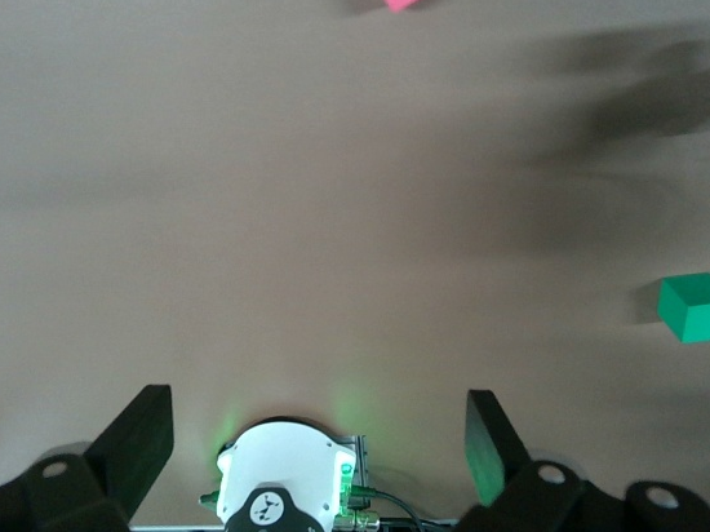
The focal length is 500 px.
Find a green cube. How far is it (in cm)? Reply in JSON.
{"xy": [699, 306], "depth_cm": 49.5}
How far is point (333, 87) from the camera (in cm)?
44.4
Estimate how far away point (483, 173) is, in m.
0.48
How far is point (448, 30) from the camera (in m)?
0.42
